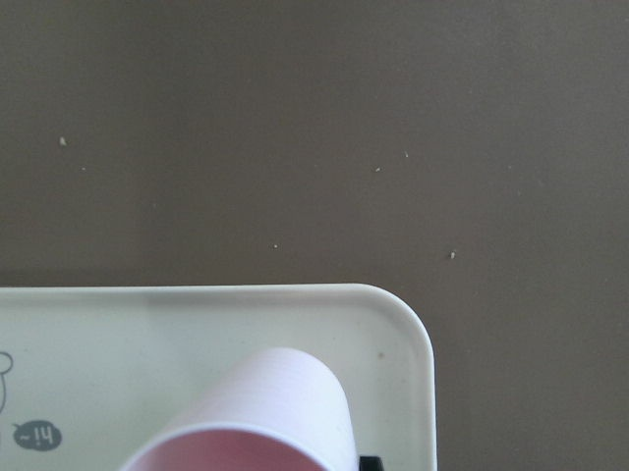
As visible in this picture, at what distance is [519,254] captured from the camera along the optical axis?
0.686 ft

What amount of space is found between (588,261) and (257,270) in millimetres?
153

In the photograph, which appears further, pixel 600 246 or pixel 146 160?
pixel 146 160

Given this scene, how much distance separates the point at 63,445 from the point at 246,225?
0.15m

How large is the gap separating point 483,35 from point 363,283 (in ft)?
0.43

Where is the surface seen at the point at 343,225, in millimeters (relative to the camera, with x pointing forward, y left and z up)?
(221, -13, 4)

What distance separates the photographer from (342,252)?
221 millimetres

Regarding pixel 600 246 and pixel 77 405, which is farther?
pixel 77 405

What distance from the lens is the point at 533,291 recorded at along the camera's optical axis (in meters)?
0.21

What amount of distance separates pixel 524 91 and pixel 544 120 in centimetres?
1.6

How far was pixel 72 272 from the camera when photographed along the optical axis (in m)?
0.24

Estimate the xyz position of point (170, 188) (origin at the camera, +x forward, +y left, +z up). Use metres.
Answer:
(0.234, 0.075, 0.023)

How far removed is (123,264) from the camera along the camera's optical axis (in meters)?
0.24

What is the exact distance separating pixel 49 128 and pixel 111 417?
0.16m

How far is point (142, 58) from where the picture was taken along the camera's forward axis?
0.24 meters

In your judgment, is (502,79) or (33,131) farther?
(33,131)

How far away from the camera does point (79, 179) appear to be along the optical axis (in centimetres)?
24.2

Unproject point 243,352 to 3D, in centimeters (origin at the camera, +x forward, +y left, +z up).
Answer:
(22.5, 3.6, -5.9)

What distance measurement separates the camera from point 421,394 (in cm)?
21.2

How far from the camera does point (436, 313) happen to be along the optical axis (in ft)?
0.70

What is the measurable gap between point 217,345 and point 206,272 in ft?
0.12
